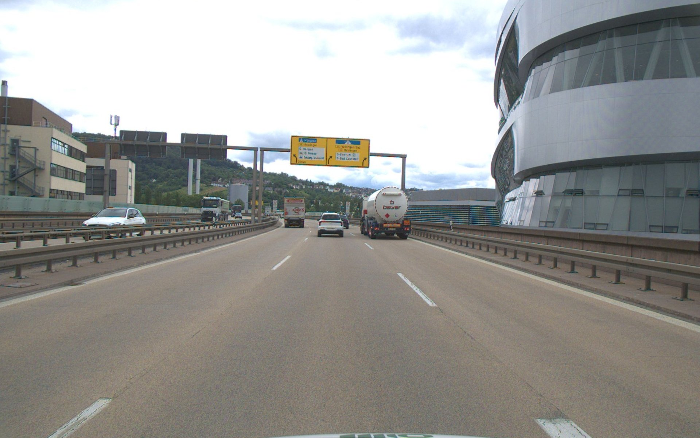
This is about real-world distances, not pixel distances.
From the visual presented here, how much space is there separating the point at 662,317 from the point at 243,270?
10879 mm

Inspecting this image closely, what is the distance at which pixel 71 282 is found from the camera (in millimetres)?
12942

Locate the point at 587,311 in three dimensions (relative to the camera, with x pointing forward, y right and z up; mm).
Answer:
(9847, 3868, -1532)

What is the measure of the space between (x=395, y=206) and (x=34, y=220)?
2503cm

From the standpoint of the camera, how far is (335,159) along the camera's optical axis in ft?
196

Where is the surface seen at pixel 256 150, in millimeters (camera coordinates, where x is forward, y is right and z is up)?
(59221, -9942, 6232)

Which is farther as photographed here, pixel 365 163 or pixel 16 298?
pixel 365 163

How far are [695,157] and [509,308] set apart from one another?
59.8 metres

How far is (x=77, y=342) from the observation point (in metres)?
7.12

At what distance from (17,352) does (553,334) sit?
658 centimetres

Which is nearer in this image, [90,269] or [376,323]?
[376,323]

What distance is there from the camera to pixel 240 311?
9.48 metres

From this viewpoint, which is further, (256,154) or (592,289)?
(256,154)

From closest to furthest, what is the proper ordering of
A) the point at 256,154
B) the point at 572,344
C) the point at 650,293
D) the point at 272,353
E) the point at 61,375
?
the point at 61,375 → the point at 272,353 → the point at 572,344 → the point at 650,293 → the point at 256,154

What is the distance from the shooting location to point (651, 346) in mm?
7179

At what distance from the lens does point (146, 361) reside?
6.24 meters

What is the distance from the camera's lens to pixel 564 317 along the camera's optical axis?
30.4 ft

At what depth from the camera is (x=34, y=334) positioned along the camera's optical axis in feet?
24.7

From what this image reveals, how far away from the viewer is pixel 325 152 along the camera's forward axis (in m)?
59.6

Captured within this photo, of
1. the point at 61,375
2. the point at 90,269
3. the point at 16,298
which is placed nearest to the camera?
the point at 61,375

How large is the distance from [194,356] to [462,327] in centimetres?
383

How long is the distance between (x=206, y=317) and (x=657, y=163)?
63.2 metres

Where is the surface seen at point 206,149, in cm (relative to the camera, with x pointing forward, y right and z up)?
(5962, -1515, 639)
